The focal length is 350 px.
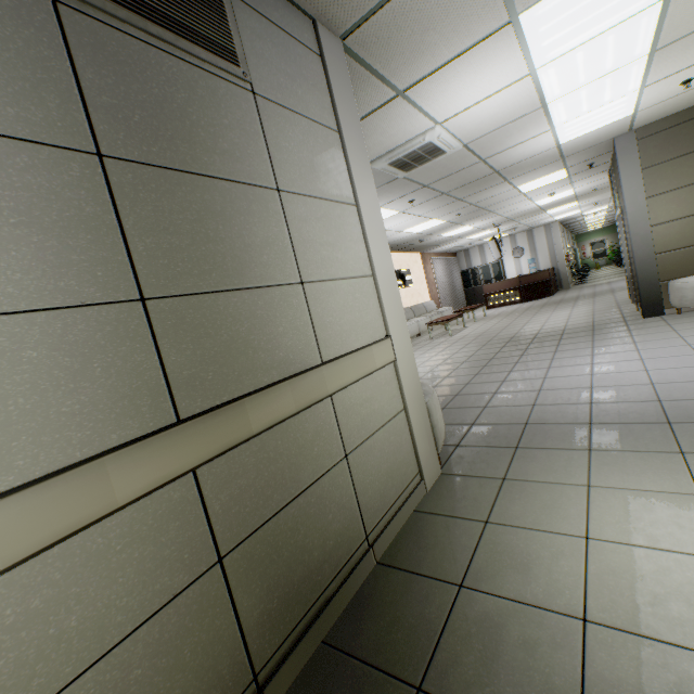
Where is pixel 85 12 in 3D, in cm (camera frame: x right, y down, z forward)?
(-88, -113, 117)

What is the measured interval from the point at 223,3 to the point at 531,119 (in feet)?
14.5

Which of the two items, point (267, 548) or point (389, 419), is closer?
point (267, 548)

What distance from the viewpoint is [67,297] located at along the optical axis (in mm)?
1023

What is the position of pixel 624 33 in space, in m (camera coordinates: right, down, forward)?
(2.55, -2.89, 3.20)

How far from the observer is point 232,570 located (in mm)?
1308

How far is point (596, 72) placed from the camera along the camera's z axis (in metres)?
3.77

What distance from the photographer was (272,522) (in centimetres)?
148

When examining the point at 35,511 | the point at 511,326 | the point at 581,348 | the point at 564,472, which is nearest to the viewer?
the point at 35,511

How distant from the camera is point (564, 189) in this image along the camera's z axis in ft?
31.4

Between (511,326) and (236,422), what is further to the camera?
(511,326)

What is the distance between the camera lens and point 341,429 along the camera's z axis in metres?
1.92

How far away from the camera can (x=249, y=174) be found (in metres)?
1.65

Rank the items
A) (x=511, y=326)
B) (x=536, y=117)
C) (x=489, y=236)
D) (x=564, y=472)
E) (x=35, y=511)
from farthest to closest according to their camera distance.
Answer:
(x=489, y=236)
(x=511, y=326)
(x=536, y=117)
(x=564, y=472)
(x=35, y=511)

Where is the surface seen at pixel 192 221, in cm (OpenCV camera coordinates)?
(-61, -50, 138)

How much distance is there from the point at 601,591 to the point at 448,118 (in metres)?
4.46

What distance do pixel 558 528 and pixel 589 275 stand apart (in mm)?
26198

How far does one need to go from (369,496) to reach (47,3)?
2.42m

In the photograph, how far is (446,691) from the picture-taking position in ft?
4.12

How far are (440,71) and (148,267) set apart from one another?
325 centimetres

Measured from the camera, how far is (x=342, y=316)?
6.81 ft

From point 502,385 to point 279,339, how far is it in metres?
3.81
